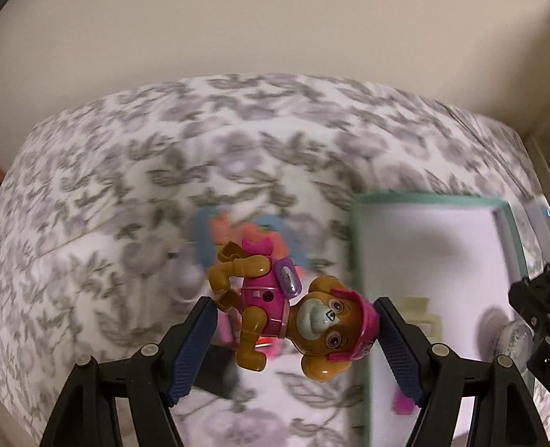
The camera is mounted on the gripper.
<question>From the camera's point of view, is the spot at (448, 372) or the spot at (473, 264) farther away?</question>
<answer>spot at (473, 264)</answer>
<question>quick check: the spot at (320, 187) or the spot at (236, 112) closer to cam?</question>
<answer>spot at (320, 187)</answer>
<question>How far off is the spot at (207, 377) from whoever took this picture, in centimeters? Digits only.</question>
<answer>15.9</answer>
